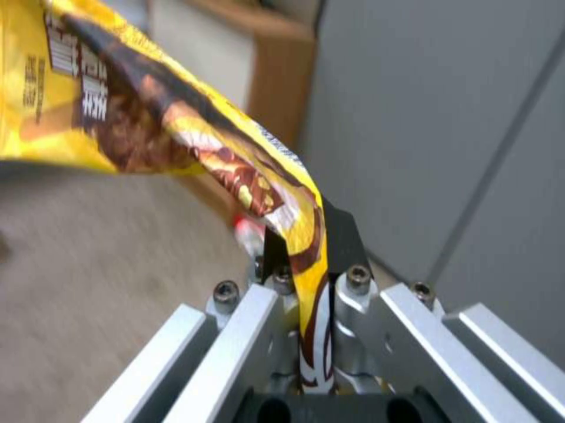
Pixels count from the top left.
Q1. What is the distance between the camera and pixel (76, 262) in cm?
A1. roughly 63.9 cm

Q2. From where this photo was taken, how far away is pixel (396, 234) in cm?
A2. roughly 90.4 cm

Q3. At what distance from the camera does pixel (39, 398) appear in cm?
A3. roughly 45.4 cm

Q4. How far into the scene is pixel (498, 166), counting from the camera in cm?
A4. roughly 71.8 cm

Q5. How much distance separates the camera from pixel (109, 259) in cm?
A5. roughly 66.9 cm

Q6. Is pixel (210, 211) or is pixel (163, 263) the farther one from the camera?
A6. pixel (210, 211)

